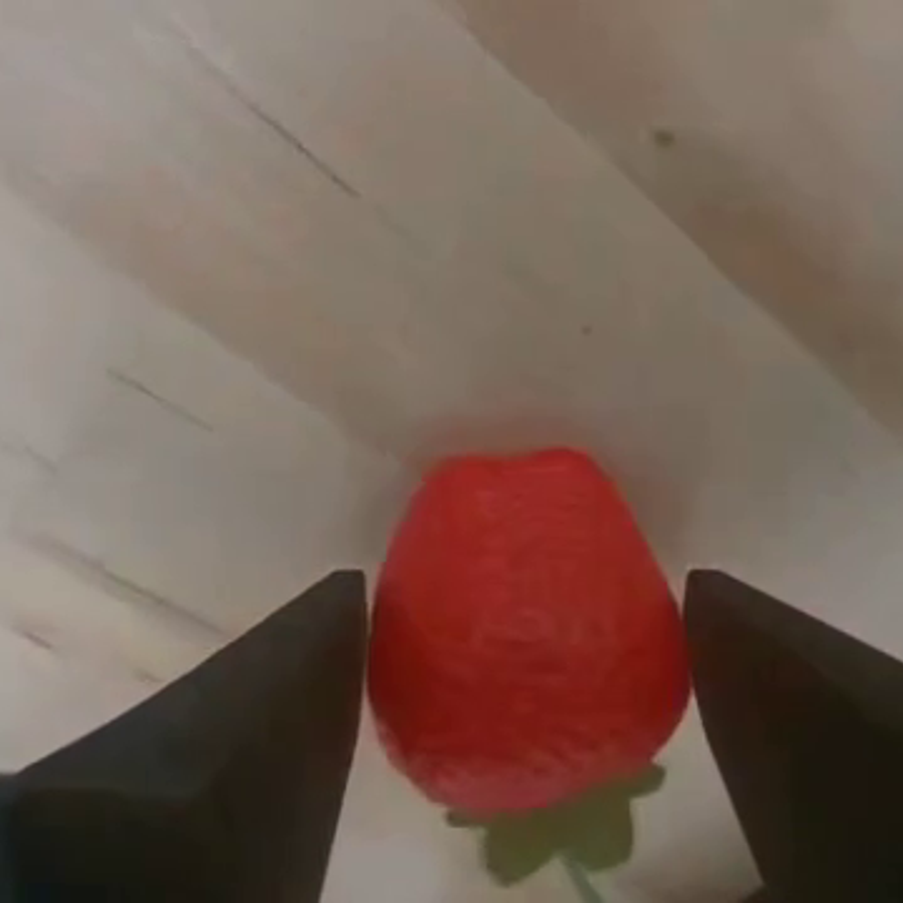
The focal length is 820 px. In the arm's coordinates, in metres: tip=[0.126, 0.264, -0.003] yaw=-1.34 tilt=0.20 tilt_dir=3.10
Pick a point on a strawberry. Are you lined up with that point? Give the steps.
Strawberry: pixel (530, 665)
Where the gripper would land: (537, 595)
Gap right in the image ≈ -0.002 m
Gap up in the image ≈ 0.005 m (measured parallel to the ground, though from here the point appears below the landing spot)
Image right, in the arm's axes = (cos(yaw), sin(yaw)) = (cos(-1.34), sin(-1.34)) = (0.229, -0.973)
Image up, in the arm's axes = (-sin(yaw), cos(yaw)) = (0.973, 0.229)
Move = gap right × image right + gap up × image up = -0.002 × (0.229, -0.973) + 0.005 × (0.973, 0.229) = (0.004, 0.003) m
Goal = tip + move = (0.126, 0.264) + (0.004, 0.003) = (0.130, 0.267) m
Length of the move = √(0.004² + 0.003²) = 0.005 m
Lined up (within 0.02 m)? 0.005 < 0.02, so yes
